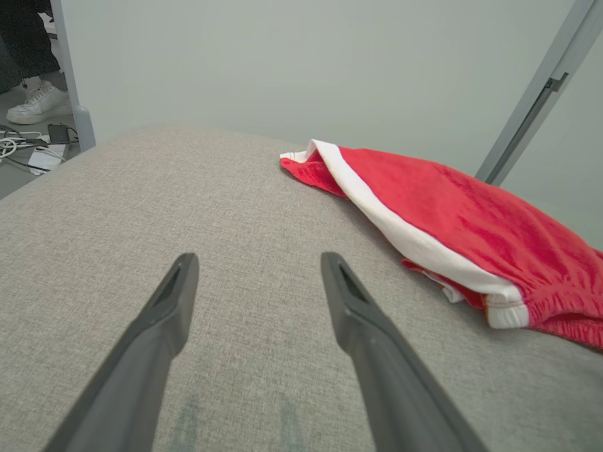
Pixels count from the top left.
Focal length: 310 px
What's the distance to the shorts seen at column 468, row 226 from the camera position (cm)?
Answer: Around 24.6 cm.
In terms of distance to the camera, which is greater: the surface at column 239, row 361 or the surface at column 481, row 159?
Answer: That's the surface at column 481, row 159.
Which sits further from the lens, the surface at column 350, row 341 or the surface at column 370, row 252?
Answer: The farther one is the surface at column 370, row 252.
